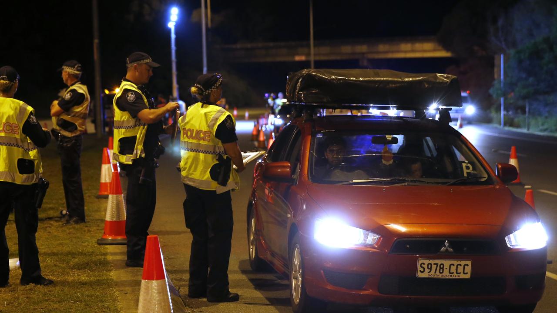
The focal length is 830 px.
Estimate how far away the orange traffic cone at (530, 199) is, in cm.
896.1
